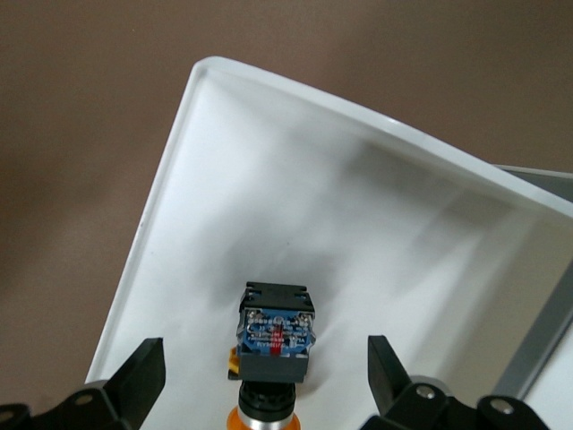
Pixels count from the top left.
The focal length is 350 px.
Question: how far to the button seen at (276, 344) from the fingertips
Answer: Approximately 0.6 cm.

